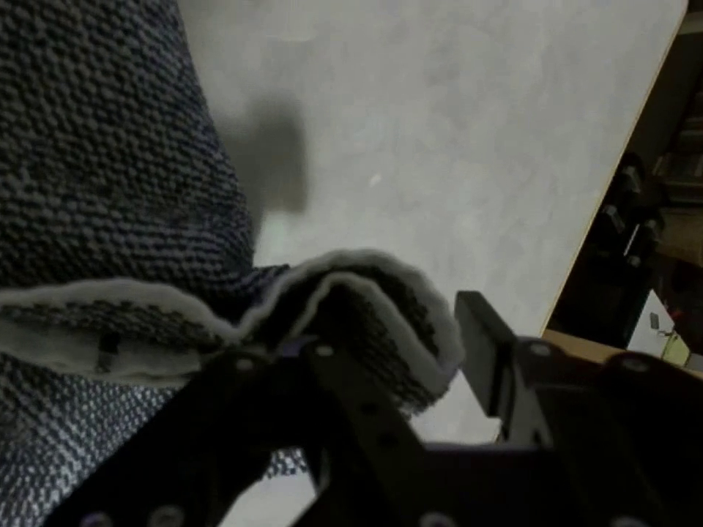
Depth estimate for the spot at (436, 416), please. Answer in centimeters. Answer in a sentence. The spot at (436, 416) appears at a camera distance of 37 cm.
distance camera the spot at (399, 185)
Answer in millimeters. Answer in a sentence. The depth of the spot at (399, 185) is 305 mm.
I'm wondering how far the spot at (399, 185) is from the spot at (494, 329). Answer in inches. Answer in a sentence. Measured point to point, the spot at (494, 329) and the spot at (399, 185) are 7 in apart.
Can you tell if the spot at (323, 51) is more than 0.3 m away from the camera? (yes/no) no
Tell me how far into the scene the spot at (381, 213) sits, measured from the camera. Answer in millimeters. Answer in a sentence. In camera coordinates, the spot at (381, 213) has a depth of 299 mm.
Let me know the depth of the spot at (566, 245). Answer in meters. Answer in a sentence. The distance between the lens and the spot at (566, 245) is 0.46 m.
